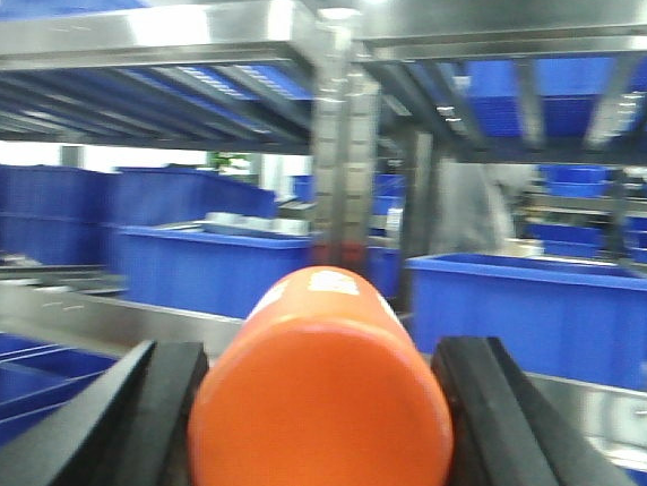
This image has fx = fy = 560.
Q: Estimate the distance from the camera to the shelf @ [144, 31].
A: 36.4 inches
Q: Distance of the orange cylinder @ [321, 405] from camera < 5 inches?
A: yes
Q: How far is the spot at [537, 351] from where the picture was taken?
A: 32.5 inches
